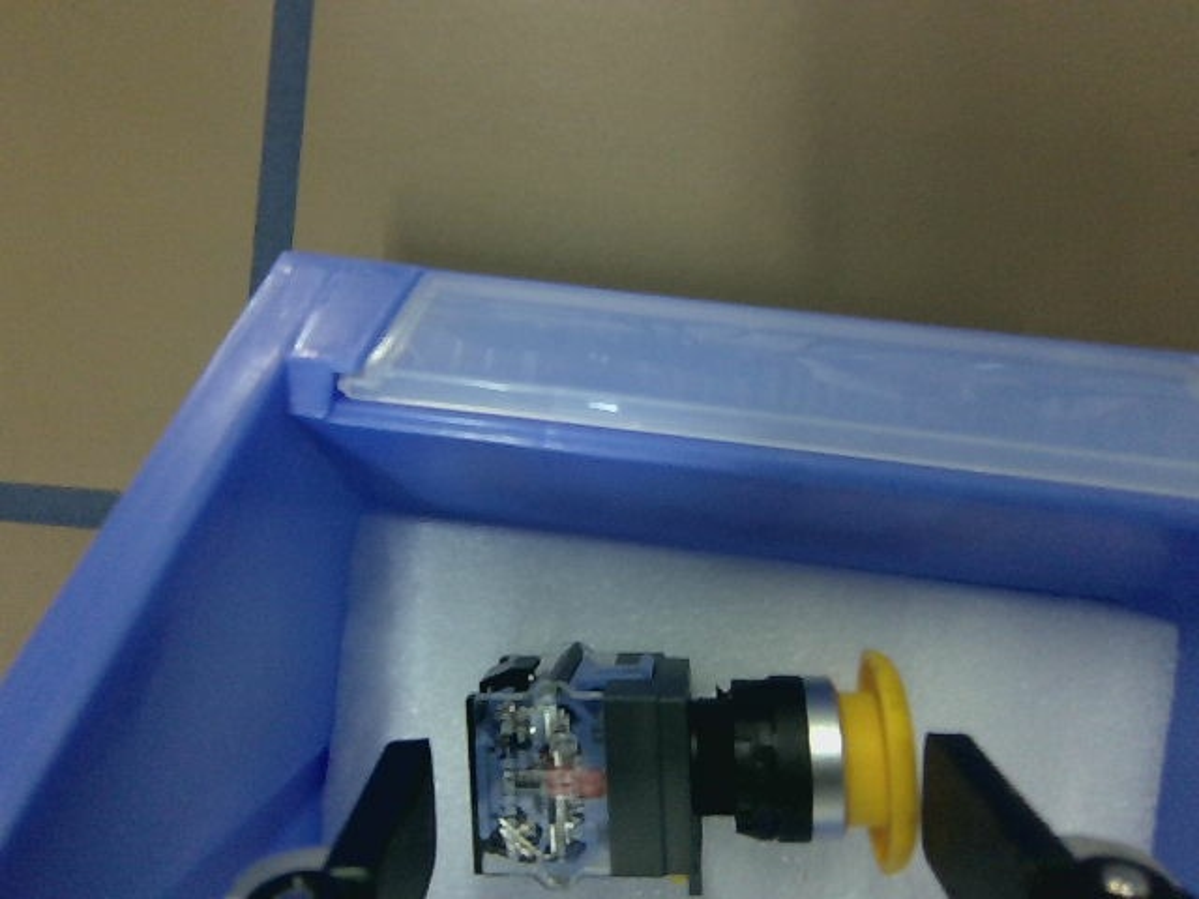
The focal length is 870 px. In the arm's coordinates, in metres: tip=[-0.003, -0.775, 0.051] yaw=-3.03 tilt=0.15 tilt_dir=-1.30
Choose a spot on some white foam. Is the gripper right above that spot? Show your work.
White foam: pixel (1059, 684)
Going straight down, the gripper lands at: (671, 764)
Offset right in the image ≈ 0.081 m
Offset up in the image ≈ 0.008 m
Image right, in the arm's axes = (cos(yaw), sin(yaw)) = (cos(-3.03), sin(-3.03)) = (-0.994, -0.111)
Image up, in the arm's axes = (-sin(yaw), cos(yaw)) = (0.111, -0.994)
Move = offset right × image right + offset up × image up = 0.081 × (-0.994, -0.111) + 0.008 × (0.111, -0.994) = (-0.080, -0.017) m
New position = tip + move = (-0.003, -0.775) + (-0.080, -0.017) = (-0.083, -0.792) m
Distance to move = √((-0.080)² + (-0.017)²) = 0.082 m
Lined up (within 0.02 m)? 0.082 ≥ 0.02, so no
